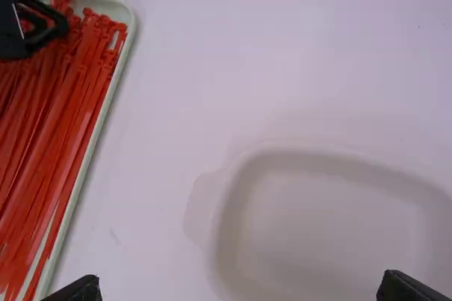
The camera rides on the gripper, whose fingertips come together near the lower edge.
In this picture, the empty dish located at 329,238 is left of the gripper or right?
Right
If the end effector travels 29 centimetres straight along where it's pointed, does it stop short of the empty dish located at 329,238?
No
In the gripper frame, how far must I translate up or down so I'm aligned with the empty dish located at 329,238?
8.3 centimetres down
